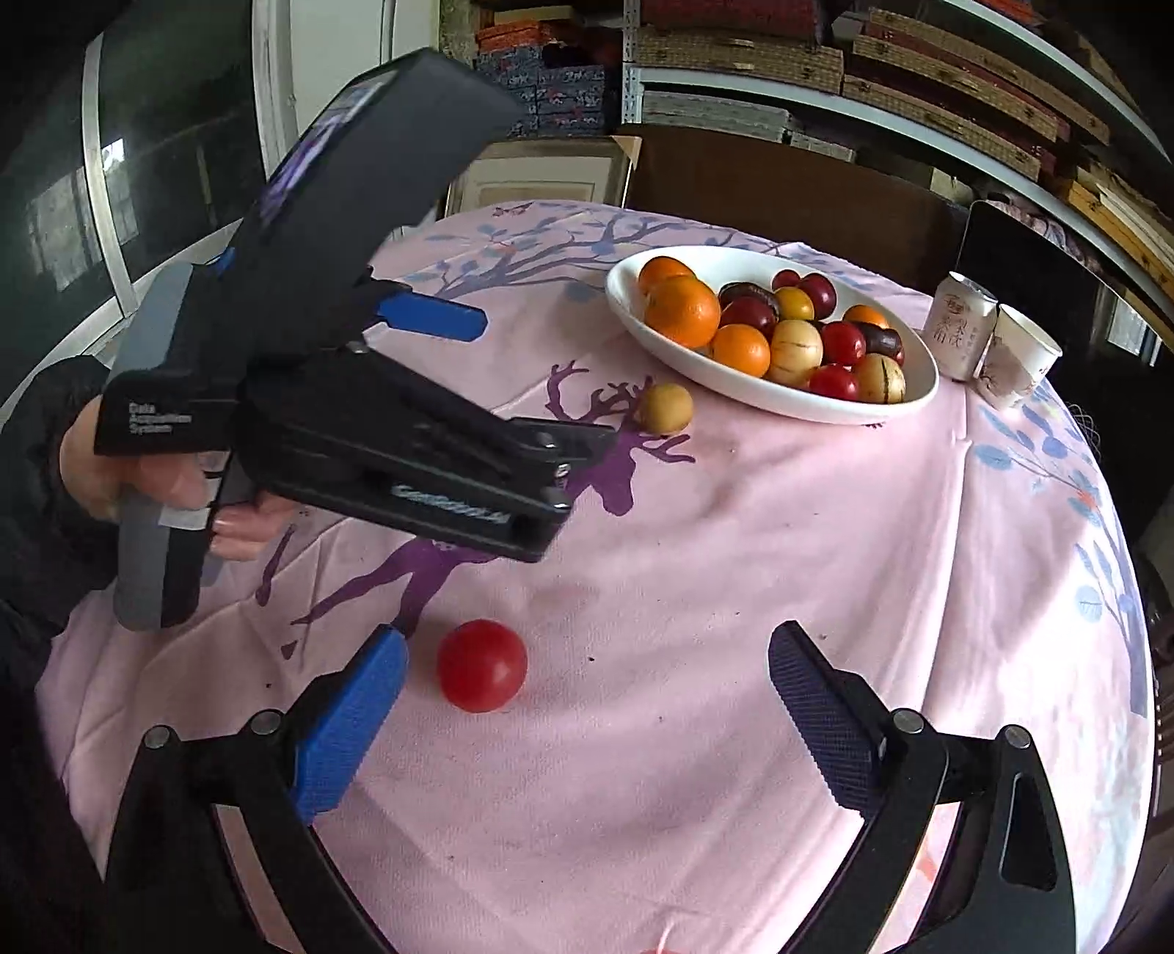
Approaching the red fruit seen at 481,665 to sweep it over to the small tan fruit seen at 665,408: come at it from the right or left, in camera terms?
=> left
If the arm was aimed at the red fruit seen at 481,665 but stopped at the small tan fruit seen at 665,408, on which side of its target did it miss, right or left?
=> right
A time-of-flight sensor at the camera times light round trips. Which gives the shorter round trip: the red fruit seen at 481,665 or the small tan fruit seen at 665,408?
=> the red fruit
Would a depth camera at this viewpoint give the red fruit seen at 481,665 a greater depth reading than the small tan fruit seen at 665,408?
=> no
